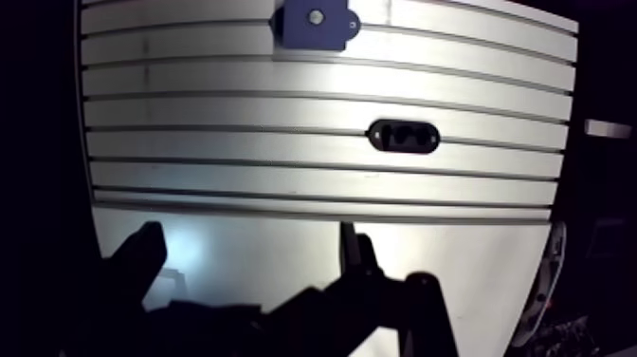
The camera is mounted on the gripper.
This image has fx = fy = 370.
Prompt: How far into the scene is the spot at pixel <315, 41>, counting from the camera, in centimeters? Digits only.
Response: 39.6

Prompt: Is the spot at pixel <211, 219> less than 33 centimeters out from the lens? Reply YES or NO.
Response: NO

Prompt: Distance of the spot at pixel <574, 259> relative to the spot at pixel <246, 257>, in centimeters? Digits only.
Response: 203.5

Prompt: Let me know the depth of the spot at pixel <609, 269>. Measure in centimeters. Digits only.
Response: 174.9

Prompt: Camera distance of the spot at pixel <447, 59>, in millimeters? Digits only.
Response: 466

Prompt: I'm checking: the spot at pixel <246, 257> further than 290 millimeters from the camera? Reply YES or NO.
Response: YES

